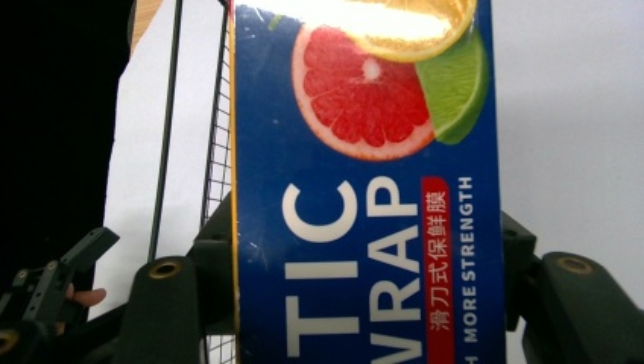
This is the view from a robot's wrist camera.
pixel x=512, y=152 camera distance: 227 millimetres
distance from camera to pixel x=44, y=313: 247 millimetres
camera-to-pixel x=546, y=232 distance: 212 millimetres
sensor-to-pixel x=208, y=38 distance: 357 millimetres
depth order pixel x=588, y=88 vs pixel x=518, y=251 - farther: pixel x=588, y=88
